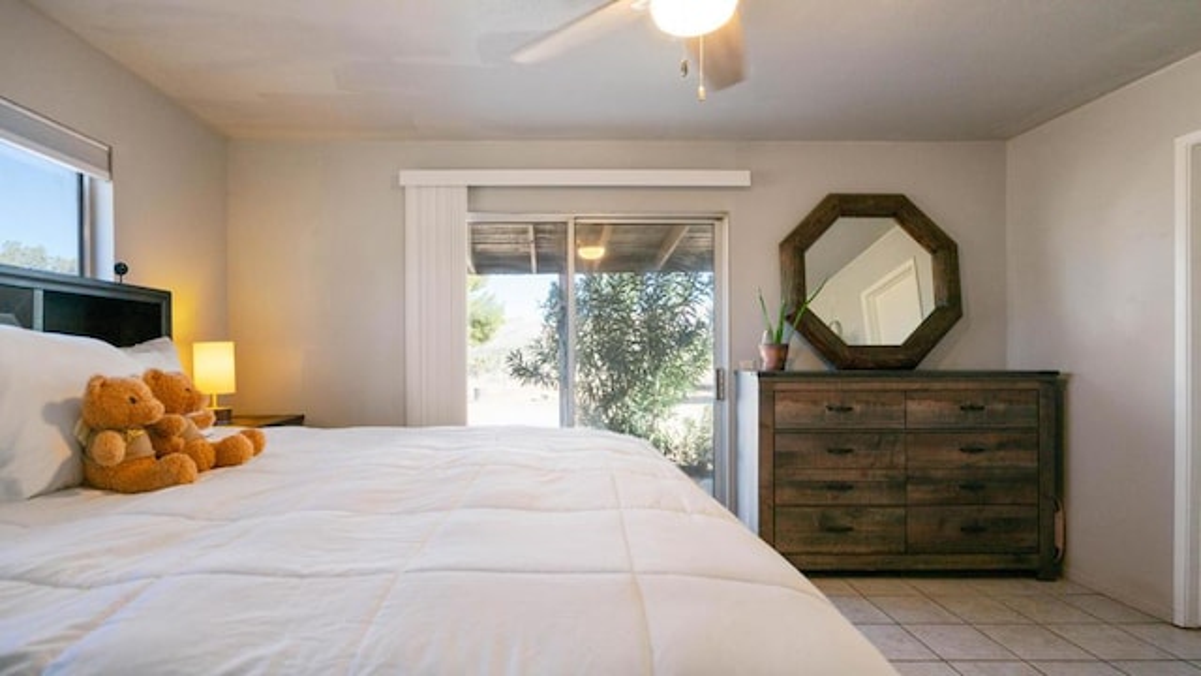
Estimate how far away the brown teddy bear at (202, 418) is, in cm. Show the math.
Edge pixels: (144, 373), (255, 456)
Physical size ≈ 37.8 cm
Apparent size = √((255 - 144)² + (456 - 373)²) = 139 px
Focal length ≈ 560 px
Distance from the camera = focal length · physical size / apparent size = 560 · 37.8 / 139 = 152.3 cm
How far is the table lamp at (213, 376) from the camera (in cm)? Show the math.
Edge pixels: (216, 341), (218, 421)
Physical size ≈ 38.7 cm
Apparent size = √((218 - 216)² + (421 - 341)²) = 80 px
Distance from the camera = focal length · physical size / apparent size = 560 · 38.7 / 80 = 270.9 cm
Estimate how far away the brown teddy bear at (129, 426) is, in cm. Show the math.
Edge pixels: (82, 471), (199, 471)
Physical size ≈ 27.6 cm
Apparent size = 199 - 82 = 117 px
Distance from the camera = focal length · physical size / apparent size = 560 · 27.6 / 117 = 132.1 cm
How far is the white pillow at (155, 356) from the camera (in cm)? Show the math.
Edge pixels: (120, 349), (177, 349)
Physical size ≈ 19.2 cm
Apparent size = 177 - 120 = 57 px
Distance from the camera = focal length · physical size / apparent size = 560 · 19.2 / 57 = 188.6 cm
